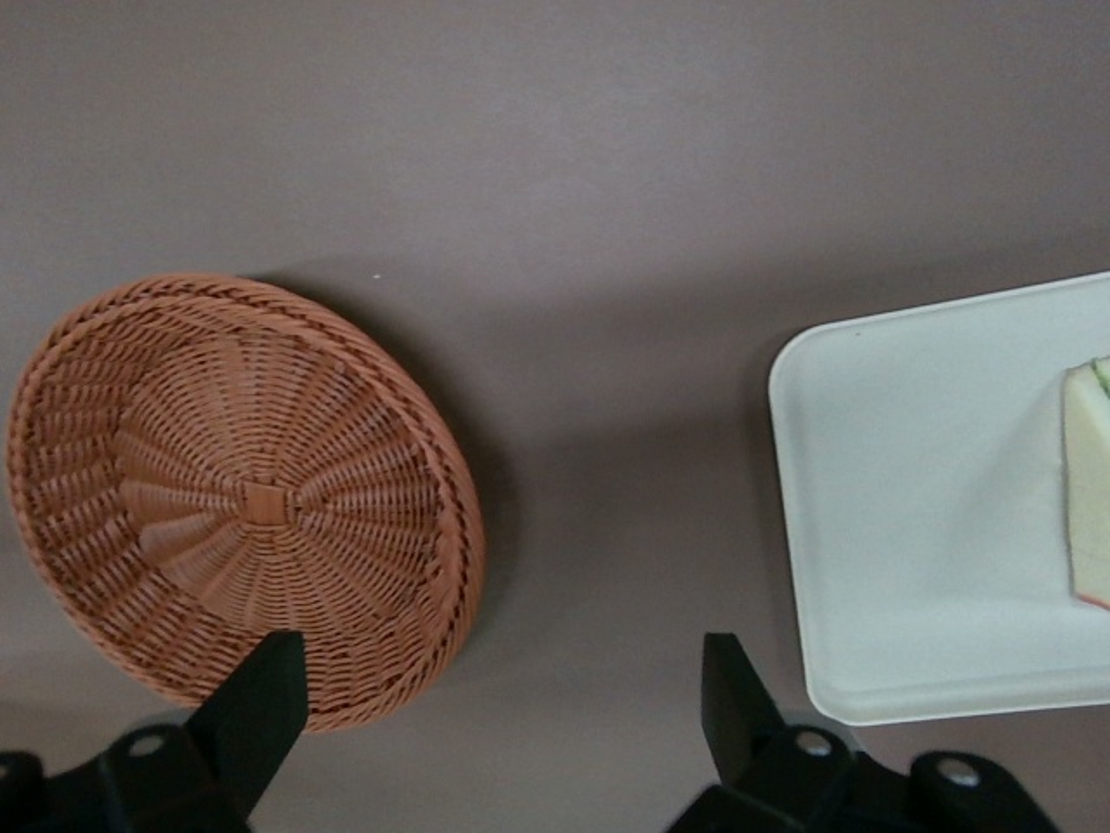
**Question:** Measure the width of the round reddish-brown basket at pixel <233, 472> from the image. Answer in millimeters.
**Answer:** It measures about 287 mm.

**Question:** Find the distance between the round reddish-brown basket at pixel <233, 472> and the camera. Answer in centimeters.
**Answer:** The depth is 42.5 cm.

